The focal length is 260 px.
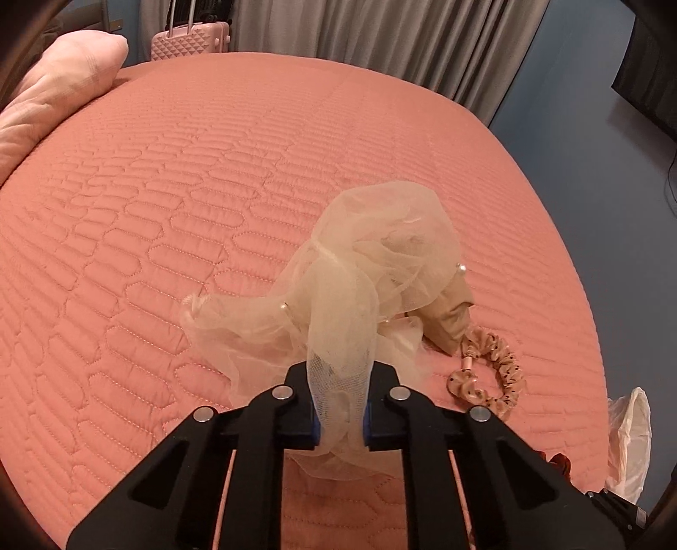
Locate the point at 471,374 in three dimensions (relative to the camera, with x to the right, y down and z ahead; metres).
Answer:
(0.085, 0.065, 0.149)

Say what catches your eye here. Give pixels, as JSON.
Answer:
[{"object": "pale plastic bag", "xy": [631, 436]}, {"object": "pink pillow", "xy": [64, 85]}]

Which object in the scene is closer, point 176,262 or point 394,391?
point 394,391

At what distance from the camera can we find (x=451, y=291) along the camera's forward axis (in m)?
0.155

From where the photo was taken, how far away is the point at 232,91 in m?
0.367

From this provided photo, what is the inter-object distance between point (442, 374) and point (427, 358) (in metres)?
0.016

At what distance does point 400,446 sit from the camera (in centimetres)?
6.5

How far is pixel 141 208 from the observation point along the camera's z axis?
0.568ft

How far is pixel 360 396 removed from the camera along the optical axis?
0.081m

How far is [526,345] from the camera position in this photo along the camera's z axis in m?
0.181

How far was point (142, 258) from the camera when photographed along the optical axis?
5.85 inches

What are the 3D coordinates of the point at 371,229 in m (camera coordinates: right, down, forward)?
(0.012, -0.020, 0.110)

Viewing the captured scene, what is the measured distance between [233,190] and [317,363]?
18.5cm

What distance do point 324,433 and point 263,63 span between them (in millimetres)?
890

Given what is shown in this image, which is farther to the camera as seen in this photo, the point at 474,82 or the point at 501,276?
the point at 474,82

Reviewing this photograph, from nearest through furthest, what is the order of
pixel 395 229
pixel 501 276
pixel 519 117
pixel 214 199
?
pixel 395 229 → pixel 214 199 → pixel 501 276 → pixel 519 117

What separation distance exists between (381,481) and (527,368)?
15.1 centimetres

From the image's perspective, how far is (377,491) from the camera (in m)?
0.104
